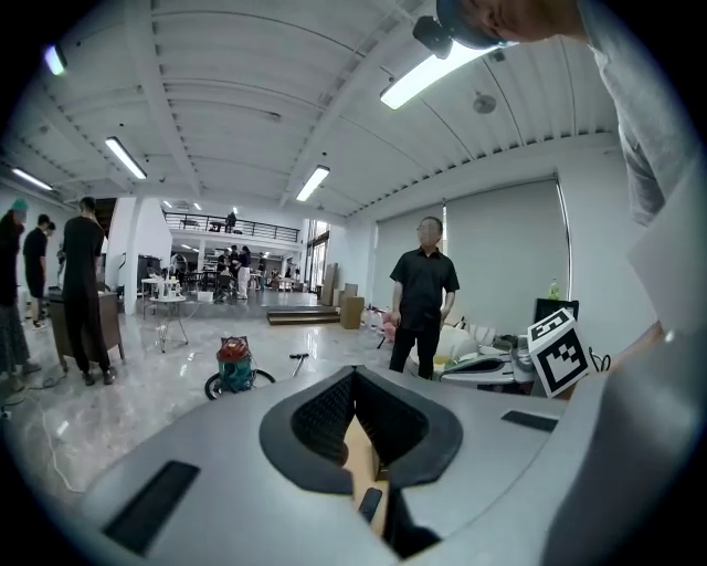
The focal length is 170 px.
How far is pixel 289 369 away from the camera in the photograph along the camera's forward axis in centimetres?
172.7

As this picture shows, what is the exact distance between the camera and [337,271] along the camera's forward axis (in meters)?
4.955

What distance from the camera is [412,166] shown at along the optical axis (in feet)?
7.139

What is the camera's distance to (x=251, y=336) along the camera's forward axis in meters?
2.505

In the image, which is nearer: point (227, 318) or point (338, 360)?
point (338, 360)

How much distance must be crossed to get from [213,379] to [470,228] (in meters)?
3.698

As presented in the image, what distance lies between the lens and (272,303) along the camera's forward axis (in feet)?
13.818

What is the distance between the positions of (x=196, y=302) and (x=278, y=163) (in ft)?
11.197

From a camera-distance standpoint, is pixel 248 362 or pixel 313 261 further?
pixel 313 261

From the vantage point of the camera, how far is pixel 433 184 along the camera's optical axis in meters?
2.307

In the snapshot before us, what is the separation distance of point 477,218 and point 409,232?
131.1cm

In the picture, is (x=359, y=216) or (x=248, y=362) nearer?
(x=248, y=362)

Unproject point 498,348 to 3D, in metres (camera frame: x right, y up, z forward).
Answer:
(1.809, -0.780, 1.589)

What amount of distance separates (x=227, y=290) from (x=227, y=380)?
10.744ft

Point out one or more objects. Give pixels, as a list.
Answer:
- black remote (370, 505)

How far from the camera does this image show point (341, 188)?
120.15 inches

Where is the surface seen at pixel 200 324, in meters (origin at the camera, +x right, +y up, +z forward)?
(-2.915, -0.755, 2.536)

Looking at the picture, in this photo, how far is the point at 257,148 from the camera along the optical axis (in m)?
1.831
